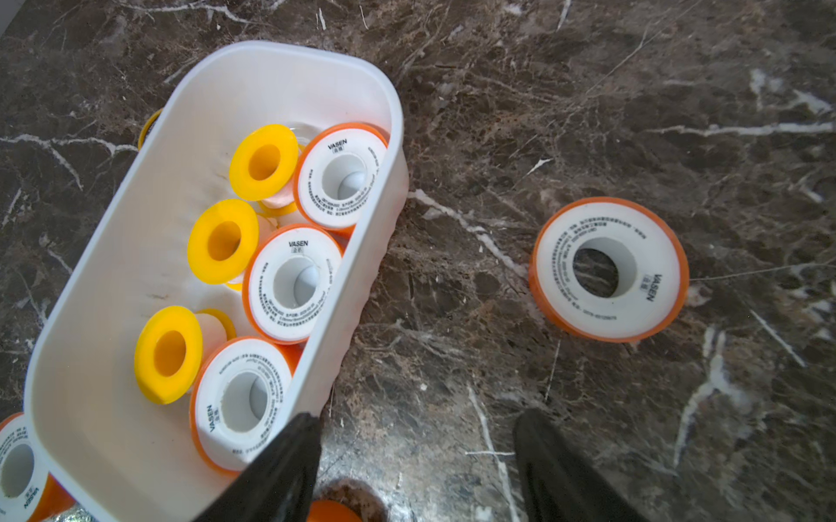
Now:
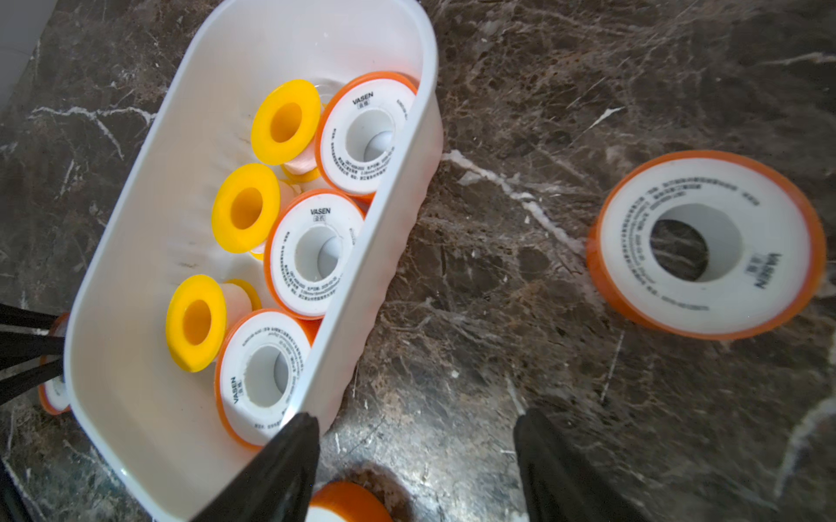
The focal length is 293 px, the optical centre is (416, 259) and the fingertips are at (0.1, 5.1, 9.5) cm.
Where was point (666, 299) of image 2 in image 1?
[586, 312]
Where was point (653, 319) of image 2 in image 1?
[578, 329]
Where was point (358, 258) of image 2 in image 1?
[339, 285]
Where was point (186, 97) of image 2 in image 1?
[169, 136]
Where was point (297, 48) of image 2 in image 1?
[275, 96]
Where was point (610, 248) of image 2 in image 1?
[544, 273]
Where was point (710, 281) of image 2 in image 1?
[617, 297]
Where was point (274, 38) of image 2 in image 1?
[254, 88]
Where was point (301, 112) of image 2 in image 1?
[279, 153]
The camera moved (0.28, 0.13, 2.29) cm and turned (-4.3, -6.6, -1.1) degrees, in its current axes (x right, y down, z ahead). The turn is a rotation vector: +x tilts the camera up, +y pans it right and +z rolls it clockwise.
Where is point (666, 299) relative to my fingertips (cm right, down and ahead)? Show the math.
Match in image 1: (586, 312)
Lens distortion: small
Corrected for the turn = (586, 312) rotated by (4.3, 6.6, 1.1) degrees = (631, 297)
Shift in x = 631 - 666 = -35 px
Pixels from centre = 631 - 416 = 215 px
Depth = (focal length · move right - pixels from centre · move ahead) / shift = (293 · 0.28 - 215 · 2.29) / (-35) = (82.04 - 492.35) / (-35) = -410.31 / (-35) = 11.7 cm
Right of the camera = (x - centre x) · depth / focal length = (666 - 416) · 11.7 / 293 = 10.0 cm
Down from the camera = (y - centre y) · depth / focal length = (299 - 259) · 11.7 / 293 = 1.6 cm
From the fingertips = (right, down, depth) - fingertips = (10.0, 1.6, 11.7) - (0.1, 5.1, 9.5) = (9.9, -3.5, 2.2) cm
Between the fingers? no
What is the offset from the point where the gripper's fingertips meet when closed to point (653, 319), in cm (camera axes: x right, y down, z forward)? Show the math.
Match in image 1: (578, 329)
Lens distortion: small
Corrected for the turn = (578, 329) rotated by (4.3, 6.6, 1.1) degrees = (621, 314)
Shift in x = 621 - 653 = -32 px
Pixels from centre = 621 - 416 = 205 px
Depth = (focal length · move right - pixels from centre · move ahead) / shift = (293 · 0.28 - 205 · 2.29) / (-32) = (82.04 - 469.45) / (-32) = -387.41 / (-32) = 12.1 cm
Right of the camera ≈ 9.8 cm
Down from the camera ≈ 2.3 cm
From the fingertips = (right, down, depth) - fingertips = (9.8, 2.3, 12.1) - (0.1, 5.1, 9.5) = (9.7, -2.8, 2.6) cm
Between the fingers? no
